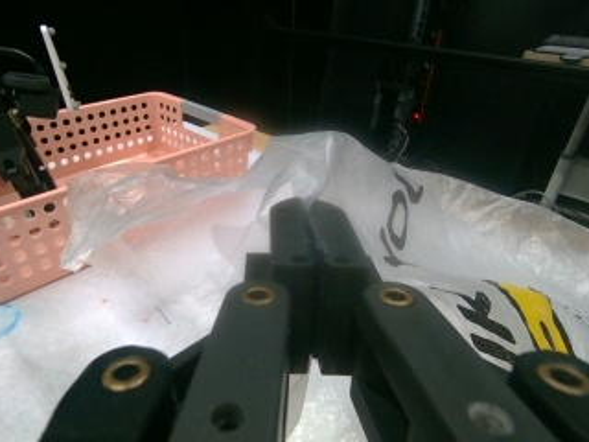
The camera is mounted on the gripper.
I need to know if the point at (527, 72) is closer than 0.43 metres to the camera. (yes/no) No
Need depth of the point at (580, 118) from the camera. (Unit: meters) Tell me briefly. About 1.37 metres from the camera.
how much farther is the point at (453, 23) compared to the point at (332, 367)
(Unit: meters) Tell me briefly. I'd say 1.73 metres.
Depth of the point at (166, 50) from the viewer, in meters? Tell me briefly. 1.39 metres, roughly.
